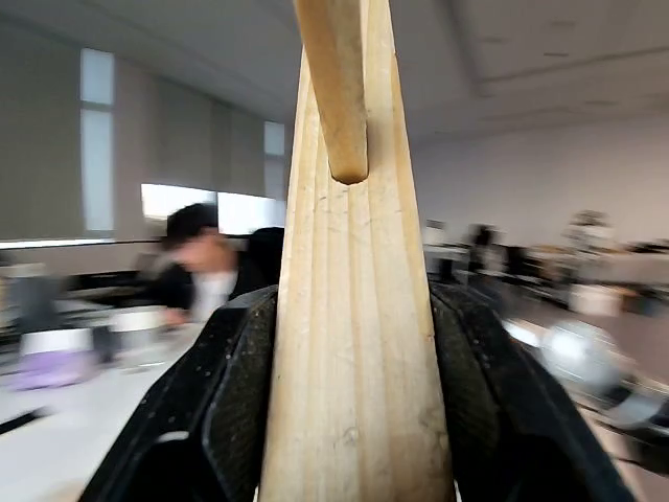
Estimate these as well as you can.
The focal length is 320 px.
Operator: Tell me how far into the scene point (308, 338) sits, measured from the camera. Report lengths in cm.
Robot: 7.4
Operator: Where along the depth axis is the narrower wooden bar at (335, 94), counting from the camera in cm?
Robot: 6.9
Operator: The narrower wooden bar at (335, 94) and point (336, 373): distance in cm?
Robot: 6.1
Operator: Give me the direct distance from point (359, 106) to point (324, 269). Report lengths in cm.
Robot: 3.9
Operator: Work out how far point (448, 334) is from the camera's viewpoint. Report lengths in cm.
Robot: 6.9
